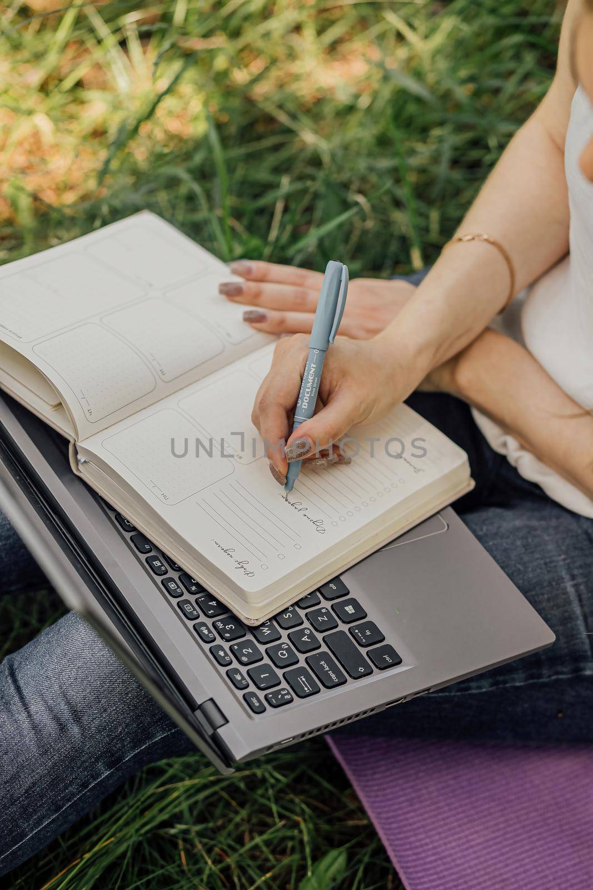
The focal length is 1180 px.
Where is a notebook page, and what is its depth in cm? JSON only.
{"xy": [240, 485], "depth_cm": 67.5}
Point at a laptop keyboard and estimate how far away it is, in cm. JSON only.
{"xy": [277, 642], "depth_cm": 63.4}
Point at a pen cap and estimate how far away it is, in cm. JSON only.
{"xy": [329, 306], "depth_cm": 67.0}
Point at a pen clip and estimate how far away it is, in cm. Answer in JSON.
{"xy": [339, 303], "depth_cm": 67.3}
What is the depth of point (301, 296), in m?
0.799
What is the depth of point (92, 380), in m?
0.683
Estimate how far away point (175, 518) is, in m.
0.648
